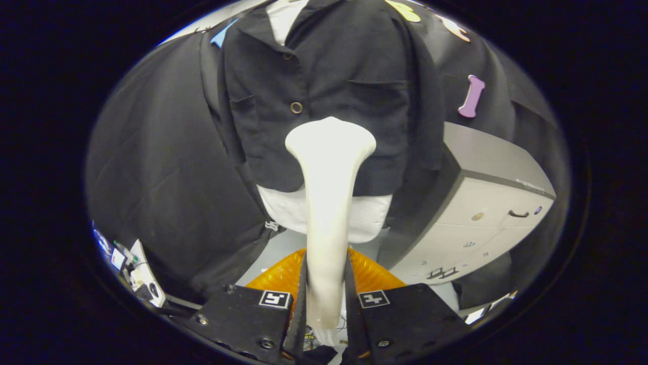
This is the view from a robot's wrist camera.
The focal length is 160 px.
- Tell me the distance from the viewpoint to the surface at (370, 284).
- 3 in.
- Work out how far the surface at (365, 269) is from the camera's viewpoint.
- 4 in.
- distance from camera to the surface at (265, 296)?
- 2 in.
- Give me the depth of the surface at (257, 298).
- 2 in.
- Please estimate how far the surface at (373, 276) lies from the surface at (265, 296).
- 3 in.
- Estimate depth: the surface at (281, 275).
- 4 in.
